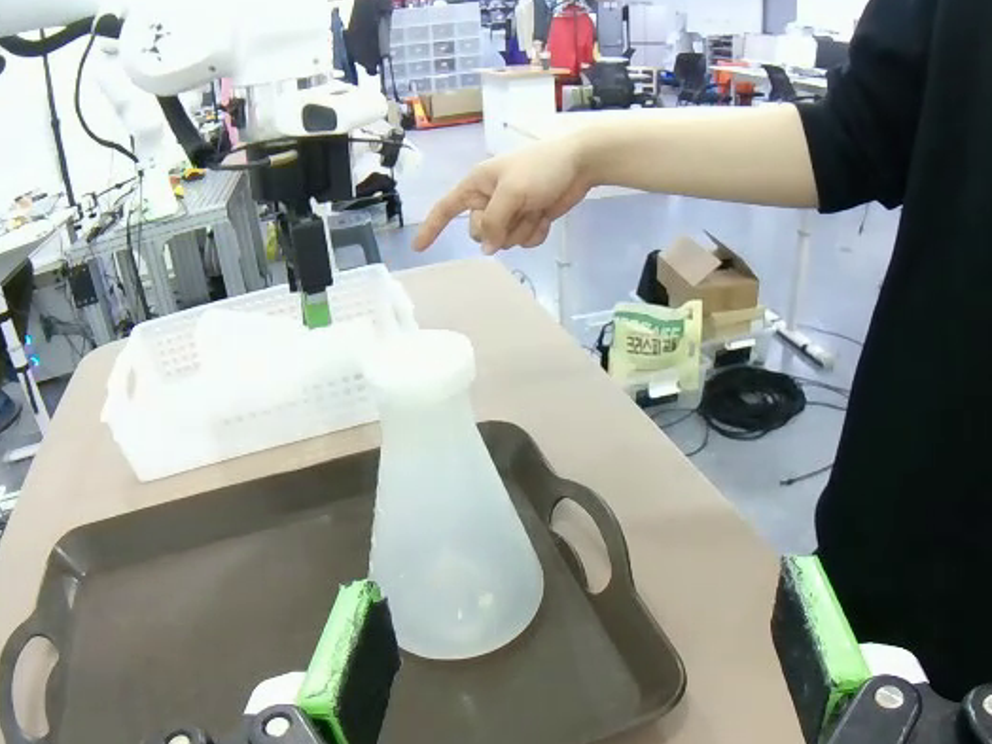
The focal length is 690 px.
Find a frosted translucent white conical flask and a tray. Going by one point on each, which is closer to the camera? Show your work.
Frosted translucent white conical flask: at (453, 563), depth ≈ 33.6 cm
Tray: at (173, 604), depth ≈ 39.8 cm
Depths: 33.6 < 39.8
Closer to the camera: frosted translucent white conical flask
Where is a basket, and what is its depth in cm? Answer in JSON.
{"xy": [177, 415], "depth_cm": 49.5}
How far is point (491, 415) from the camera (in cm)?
58.9
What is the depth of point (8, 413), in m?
2.375
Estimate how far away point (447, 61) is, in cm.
547.9
